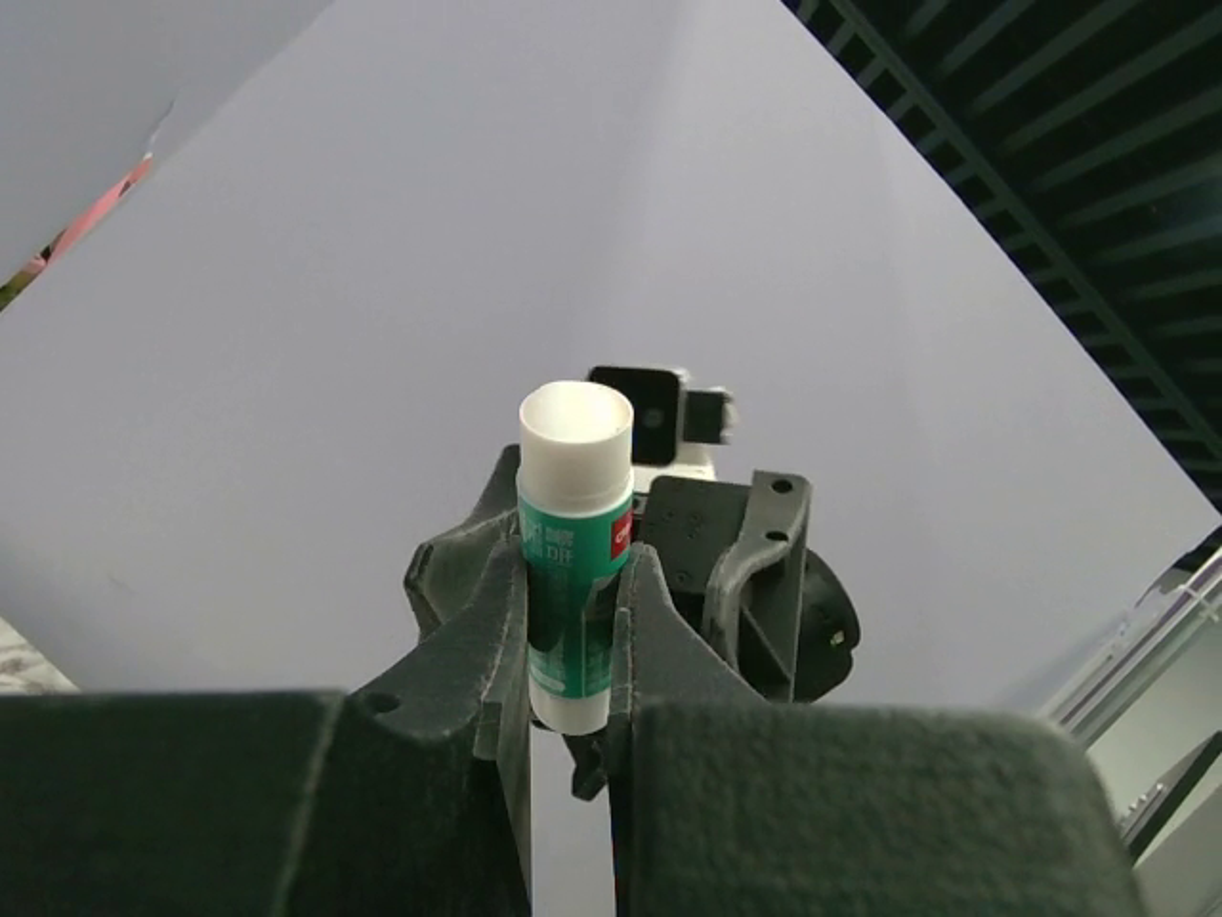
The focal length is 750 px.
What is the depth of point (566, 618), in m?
0.133
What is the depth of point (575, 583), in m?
0.128
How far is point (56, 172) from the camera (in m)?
0.690
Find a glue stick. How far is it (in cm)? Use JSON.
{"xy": [575, 476], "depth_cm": 11.6}
